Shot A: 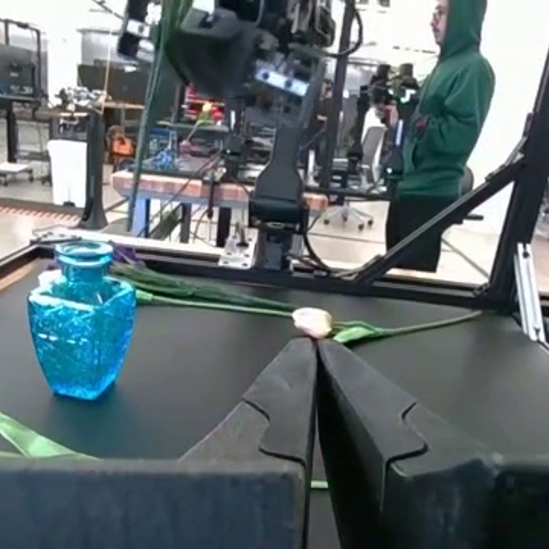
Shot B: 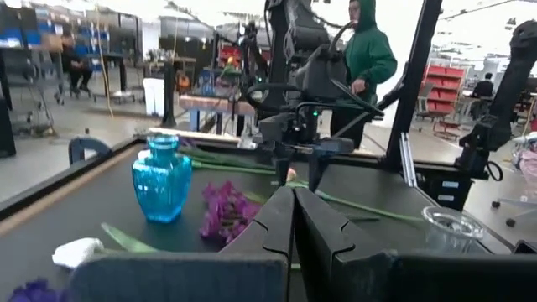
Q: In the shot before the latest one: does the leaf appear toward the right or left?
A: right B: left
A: B
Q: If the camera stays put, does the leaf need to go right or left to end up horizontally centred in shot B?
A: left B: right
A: B
